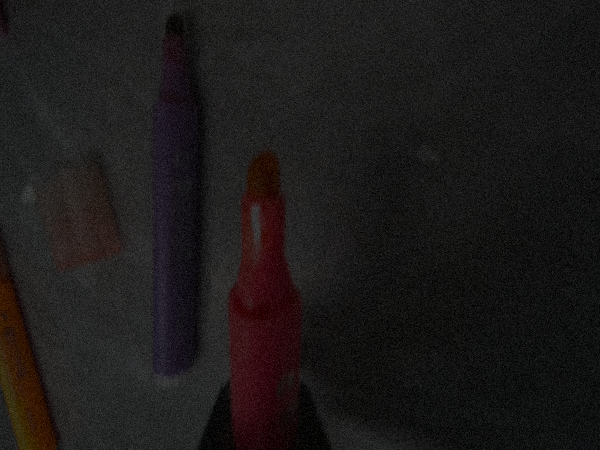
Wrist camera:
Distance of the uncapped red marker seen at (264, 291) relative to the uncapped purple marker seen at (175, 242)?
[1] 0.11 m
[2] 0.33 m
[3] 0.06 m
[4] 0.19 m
3

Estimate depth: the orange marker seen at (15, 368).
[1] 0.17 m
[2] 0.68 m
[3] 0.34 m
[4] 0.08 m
1

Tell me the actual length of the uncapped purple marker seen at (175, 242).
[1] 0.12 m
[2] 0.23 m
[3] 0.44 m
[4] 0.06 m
1

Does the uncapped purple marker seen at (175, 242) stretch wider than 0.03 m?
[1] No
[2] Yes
1

